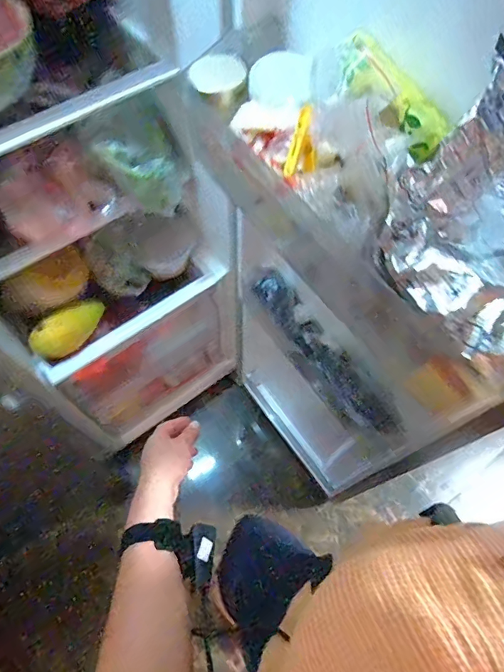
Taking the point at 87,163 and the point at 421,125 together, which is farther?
the point at 87,163

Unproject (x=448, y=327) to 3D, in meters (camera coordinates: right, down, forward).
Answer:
(0.134, -0.006, 0.299)

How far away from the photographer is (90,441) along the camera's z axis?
961 mm

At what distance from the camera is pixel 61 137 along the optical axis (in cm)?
68.2

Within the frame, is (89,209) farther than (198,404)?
No

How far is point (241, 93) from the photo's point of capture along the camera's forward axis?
0.411 metres

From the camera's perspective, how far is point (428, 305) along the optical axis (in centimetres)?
30.8

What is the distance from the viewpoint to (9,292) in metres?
0.780

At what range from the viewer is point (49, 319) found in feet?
2.785

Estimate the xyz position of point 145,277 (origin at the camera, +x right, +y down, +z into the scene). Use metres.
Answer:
(-0.230, -0.126, 0.947)

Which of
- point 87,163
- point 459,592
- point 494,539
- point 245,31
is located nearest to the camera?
point 459,592

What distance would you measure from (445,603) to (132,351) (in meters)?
1.116

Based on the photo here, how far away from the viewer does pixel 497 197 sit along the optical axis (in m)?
0.303

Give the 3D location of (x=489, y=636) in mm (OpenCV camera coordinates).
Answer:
(113, 143, 209)

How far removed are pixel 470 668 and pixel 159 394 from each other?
1174 mm

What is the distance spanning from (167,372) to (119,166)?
2.402ft

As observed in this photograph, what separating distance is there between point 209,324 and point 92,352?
43.9 centimetres

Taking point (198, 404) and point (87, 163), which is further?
point (198, 404)

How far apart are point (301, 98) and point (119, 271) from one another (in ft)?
2.070

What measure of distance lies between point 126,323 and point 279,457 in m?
0.709

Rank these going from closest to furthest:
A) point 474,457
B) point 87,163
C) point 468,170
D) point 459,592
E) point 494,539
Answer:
point 459,592 < point 494,539 < point 468,170 < point 87,163 < point 474,457

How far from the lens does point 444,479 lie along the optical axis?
136.0cm

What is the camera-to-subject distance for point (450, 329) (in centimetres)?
29.7
